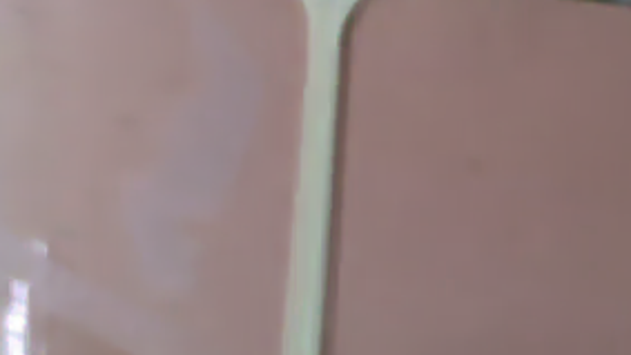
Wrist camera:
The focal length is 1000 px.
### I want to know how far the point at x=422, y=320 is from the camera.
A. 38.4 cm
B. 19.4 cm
A

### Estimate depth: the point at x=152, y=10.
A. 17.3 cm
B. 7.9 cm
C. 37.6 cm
C

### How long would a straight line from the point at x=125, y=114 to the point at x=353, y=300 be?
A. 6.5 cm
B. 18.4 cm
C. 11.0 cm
C

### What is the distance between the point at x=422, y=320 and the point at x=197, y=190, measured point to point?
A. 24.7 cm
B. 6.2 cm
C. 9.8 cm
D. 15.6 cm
C

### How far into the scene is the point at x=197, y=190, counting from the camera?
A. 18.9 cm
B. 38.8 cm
B

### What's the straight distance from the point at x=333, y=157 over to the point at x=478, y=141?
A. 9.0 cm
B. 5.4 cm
B

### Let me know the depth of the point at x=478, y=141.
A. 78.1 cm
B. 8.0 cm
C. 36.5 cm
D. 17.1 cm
C

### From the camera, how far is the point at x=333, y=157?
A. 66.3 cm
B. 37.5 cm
B

